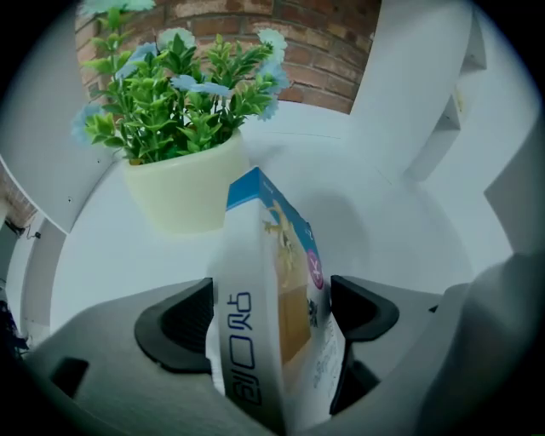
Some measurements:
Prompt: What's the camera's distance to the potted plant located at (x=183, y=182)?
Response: 7.3cm

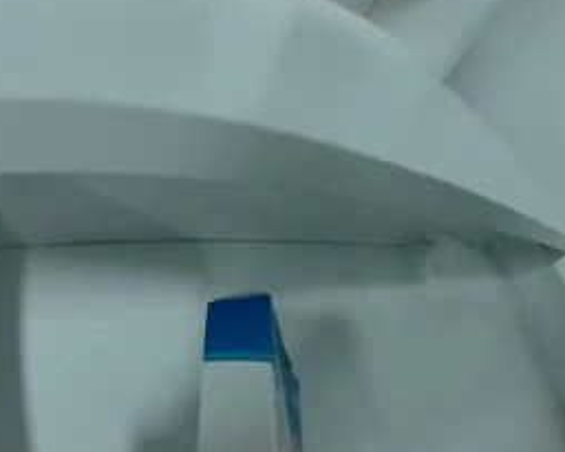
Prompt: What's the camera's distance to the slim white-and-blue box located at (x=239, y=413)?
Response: 7.4cm

